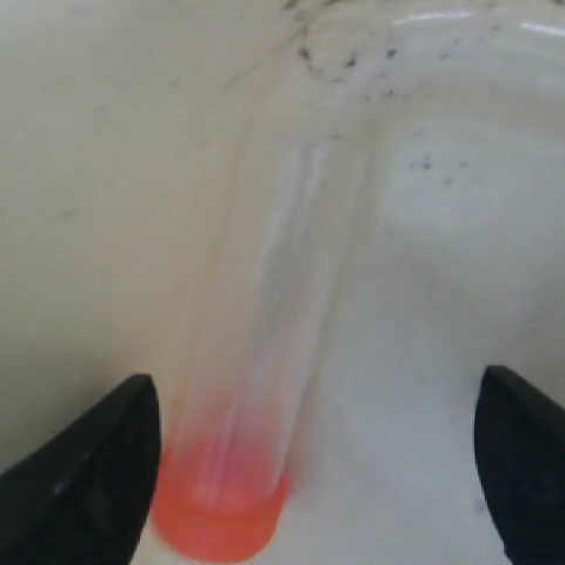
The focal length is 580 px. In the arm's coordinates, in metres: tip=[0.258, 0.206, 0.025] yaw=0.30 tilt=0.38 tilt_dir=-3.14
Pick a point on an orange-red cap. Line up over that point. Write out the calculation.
Orange-red cap: at (220, 505)
Going straight down, the gripper lands at: (345, 371)
Error right in the picture ≈ -0.022 m
Error up in the picture ≈ -0.029 m
Picture right, in the arm's axes = (cos(yaw), sin(yaw)) = (cos(0.30), sin(0.30)) = (0.955, 0.296)
Picture up, in the arm's axes = (-sin(yaw), cos(yaw)) = (-0.296, 0.955)
Move = error right · picture right + error up · picture up = -0.022 · (0.955, 0.296) + (-0.029) · (-0.296, 0.955) = (-0.012, -0.034) m
New position = tip + move = (0.258, 0.206) + (-0.012, -0.034) = (0.246, 0.172) m
Distance to move = √((-0.012)² + (-0.034)²) = 0.036 m
Lined up to begin with (within 0.02 m)? 0.036 ≥ 0.02, so no
